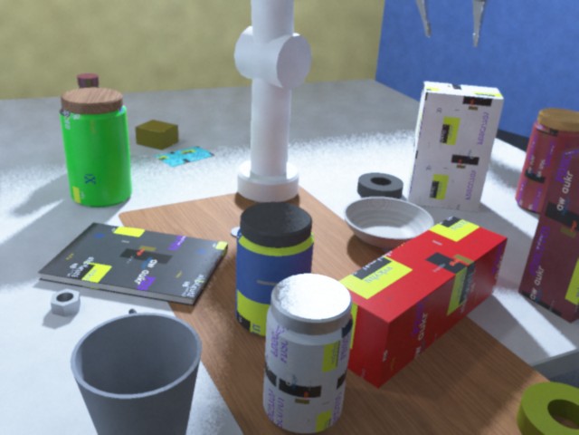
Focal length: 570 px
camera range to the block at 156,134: 38 inches
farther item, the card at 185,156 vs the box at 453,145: the card
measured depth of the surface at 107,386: 17 inches
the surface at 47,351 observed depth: 20 inches
